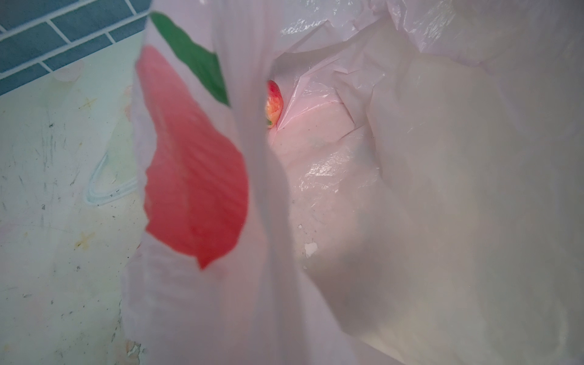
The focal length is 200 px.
> is pixel (82, 225) closer than 50 cm to the camera
yes
> What is the depth value of pixel (66, 309)?
Around 21.3 cm.
> Quick one: depth of pixel (297, 144)?
Close to 26.1 cm.
> Work out how far pixel (66, 309) is from pixel (361, 202).
It comes to 33.6 cm.
